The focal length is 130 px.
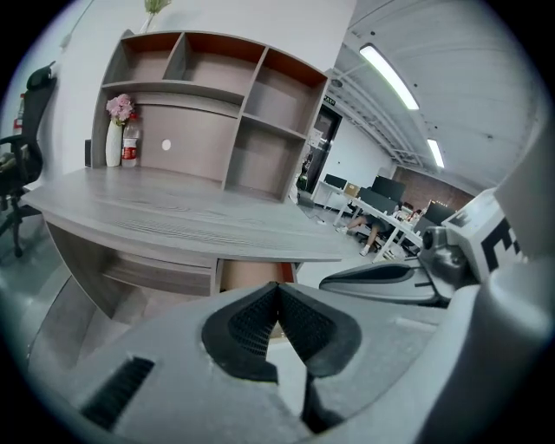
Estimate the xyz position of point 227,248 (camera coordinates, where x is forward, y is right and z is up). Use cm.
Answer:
(21.5, -8.6, -4.8)

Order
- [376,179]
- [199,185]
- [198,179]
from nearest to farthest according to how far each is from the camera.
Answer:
1. [199,185]
2. [198,179]
3. [376,179]

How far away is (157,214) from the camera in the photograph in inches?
8.41

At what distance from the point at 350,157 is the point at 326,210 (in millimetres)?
1878

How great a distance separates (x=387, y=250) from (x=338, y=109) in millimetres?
3730

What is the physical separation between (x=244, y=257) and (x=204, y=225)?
0.369 feet

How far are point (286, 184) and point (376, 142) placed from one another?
512.4cm

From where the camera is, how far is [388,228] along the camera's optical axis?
212.8cm

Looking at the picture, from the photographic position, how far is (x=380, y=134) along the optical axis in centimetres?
309.6

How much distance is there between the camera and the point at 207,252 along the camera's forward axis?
0.630ft

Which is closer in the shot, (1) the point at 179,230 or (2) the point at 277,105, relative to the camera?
(1) the point at 179,230

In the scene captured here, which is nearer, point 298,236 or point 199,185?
point 298,236

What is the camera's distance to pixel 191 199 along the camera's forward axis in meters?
0.315

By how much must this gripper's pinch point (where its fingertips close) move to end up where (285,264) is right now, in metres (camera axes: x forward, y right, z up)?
(0.250, 0.015, -0.073)

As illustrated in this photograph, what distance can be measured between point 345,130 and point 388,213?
289.4 cm

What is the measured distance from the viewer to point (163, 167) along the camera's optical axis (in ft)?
1.493

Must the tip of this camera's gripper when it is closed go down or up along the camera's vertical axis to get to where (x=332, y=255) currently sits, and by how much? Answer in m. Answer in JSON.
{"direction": "down", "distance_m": 0.034}

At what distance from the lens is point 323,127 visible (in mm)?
3104

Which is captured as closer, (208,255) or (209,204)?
(208,255)

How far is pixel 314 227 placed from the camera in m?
0.423

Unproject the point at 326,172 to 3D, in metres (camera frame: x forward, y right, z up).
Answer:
(3.658, 1.457, 1.450)

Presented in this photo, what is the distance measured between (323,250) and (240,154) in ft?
1.655

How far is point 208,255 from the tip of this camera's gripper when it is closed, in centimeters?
14.6

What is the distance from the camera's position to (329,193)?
147.59 inches

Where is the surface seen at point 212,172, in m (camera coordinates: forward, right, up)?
(0.532, -0.294, 0.217)

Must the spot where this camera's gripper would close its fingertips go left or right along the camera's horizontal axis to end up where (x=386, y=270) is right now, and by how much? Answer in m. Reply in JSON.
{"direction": "right", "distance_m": 0.105}

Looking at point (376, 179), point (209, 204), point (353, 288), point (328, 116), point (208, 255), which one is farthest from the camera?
point (328, 116)
